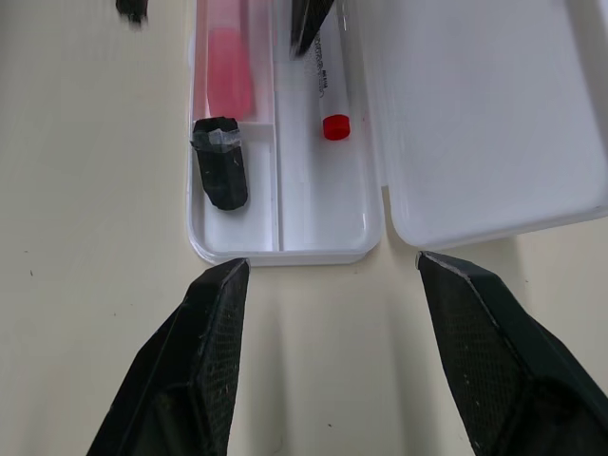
how big is the small black block @ 219,161 lengthwise -> 39 mm end to end.
check: width of the small black block @ 219,161 < 30 mm? (yes/no) -> yes
Which is nearest the camera out of the small black block @ 219,161 and the red marker @ 328,90? -> Pretty sure it's the small black block.
